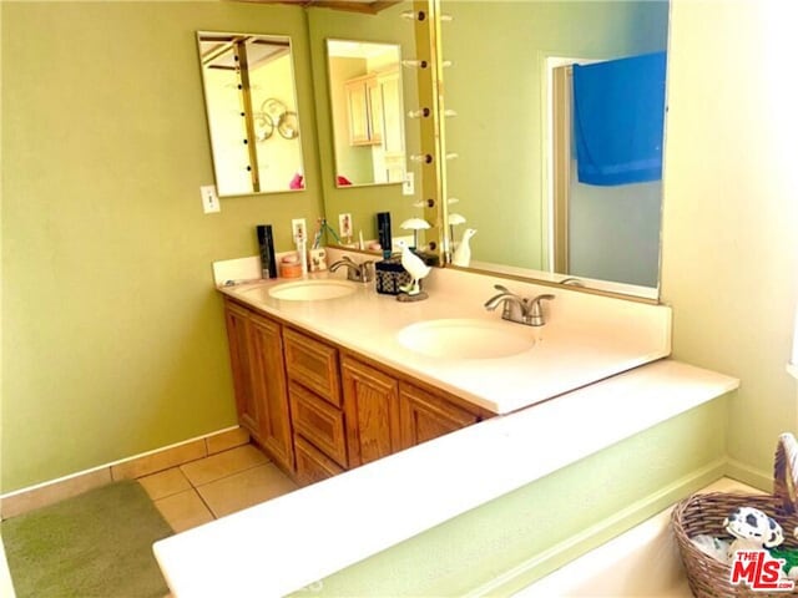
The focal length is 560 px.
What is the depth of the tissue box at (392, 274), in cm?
225.4
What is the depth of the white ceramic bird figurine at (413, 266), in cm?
210.5
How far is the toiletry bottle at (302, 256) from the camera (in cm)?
283.4
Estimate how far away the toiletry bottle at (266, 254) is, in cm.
271.7
